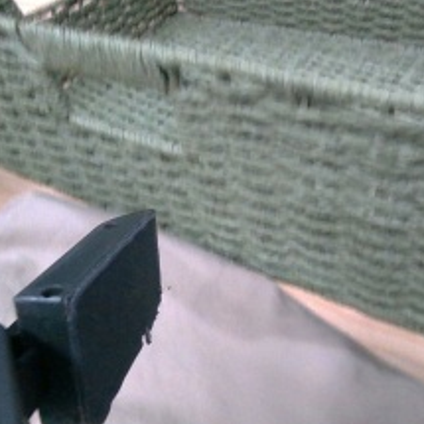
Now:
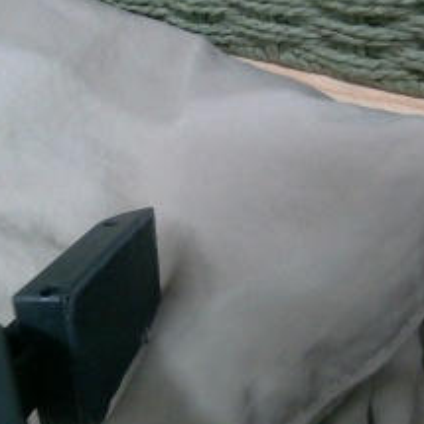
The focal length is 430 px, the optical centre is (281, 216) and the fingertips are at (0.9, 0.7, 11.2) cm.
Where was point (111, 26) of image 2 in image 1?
[213, 268]
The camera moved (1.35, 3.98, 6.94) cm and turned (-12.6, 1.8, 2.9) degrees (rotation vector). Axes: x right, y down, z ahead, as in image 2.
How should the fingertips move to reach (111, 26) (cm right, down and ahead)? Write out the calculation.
In image 1: (213, 268)
Lens distortion: small
With the camera's turn undone = (213, 268) rotated by (12.6, -1.8, -2.9) degrees = (200, 177)
Disparity in y = 177 - 26 = 151 px
Pixels from centre = 177 - 216 = -39 px
Depth = (focal length * move down - pixels from centre * move ahead) / disparity = (430 * 3.98 - (-39) * 6.94) / 151 = (1711.4 - (-270.66)) / 151 = 1982.06 / 151 = 13.1 cm
Right of the camera = (x - centre x) * depth / focal length = (111 - 281) * 13.1 / 430 = -5.2 cm
Down from the camera = (y - centre y) * depth / focal length = (26 - 216) * 13.1 / 430 = -5.8 cm
Offset = (right, down, depth) - fingertips = (-5.2, -5.8, 13.1) - (0.9, 0.7, 11.2) = (-6.1, -6.5, 1.9) cm
Between the fingers? no
